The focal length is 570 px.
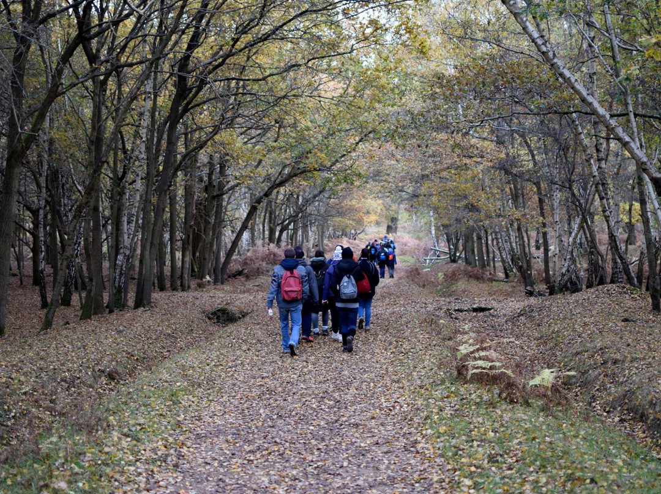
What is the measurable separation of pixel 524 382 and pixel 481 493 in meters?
3.47

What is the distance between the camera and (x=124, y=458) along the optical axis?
5488 mm

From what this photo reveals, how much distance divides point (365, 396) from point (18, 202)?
18.9m

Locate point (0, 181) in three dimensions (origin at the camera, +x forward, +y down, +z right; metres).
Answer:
(21.42, -2.47, -12.39)

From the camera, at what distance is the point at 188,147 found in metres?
21.0

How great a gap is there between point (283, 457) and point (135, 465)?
1.55 meters

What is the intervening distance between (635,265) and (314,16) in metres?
19.3

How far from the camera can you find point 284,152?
20094mm

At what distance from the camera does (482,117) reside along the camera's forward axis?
15414 mm

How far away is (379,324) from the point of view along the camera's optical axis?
14.6 meters

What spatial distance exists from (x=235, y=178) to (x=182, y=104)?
5.57 metres

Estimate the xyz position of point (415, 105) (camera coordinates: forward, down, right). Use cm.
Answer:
(2344, -583, 349)

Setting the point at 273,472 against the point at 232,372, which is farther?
the point at 232,372

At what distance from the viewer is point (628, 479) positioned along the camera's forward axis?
4.66 metres

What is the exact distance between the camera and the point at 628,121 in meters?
13.7

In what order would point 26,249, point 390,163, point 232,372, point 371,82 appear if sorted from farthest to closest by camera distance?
1. point 26,249
2. point 390,163
3. point 371,82
4. point 232,372

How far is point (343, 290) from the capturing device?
11.5 metres

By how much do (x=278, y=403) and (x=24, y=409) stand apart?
3.23 metres

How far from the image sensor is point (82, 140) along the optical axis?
18031 millimetres

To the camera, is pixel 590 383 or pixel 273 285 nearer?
pixel 590 383

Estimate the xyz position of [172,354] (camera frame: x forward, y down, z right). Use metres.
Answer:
(11.46, 2.17, -3.18)

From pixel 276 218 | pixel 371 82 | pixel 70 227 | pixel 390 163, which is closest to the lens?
pixel 70 227

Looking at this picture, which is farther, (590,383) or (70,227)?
(70,227)
